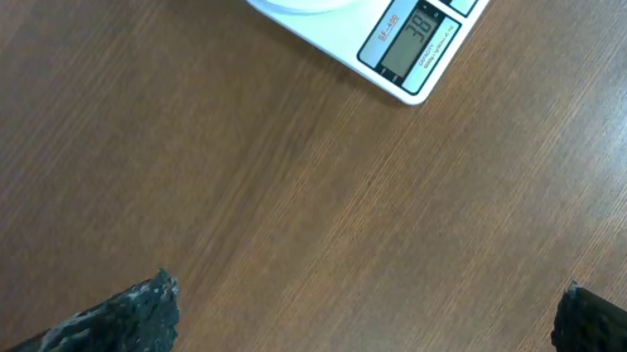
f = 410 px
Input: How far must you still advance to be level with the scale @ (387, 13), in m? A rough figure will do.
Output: 0.26 m
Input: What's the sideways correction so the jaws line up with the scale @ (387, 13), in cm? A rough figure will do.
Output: 1 cm to the right
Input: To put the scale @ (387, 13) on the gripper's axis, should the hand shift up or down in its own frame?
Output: up
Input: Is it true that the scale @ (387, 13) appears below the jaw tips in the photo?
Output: no
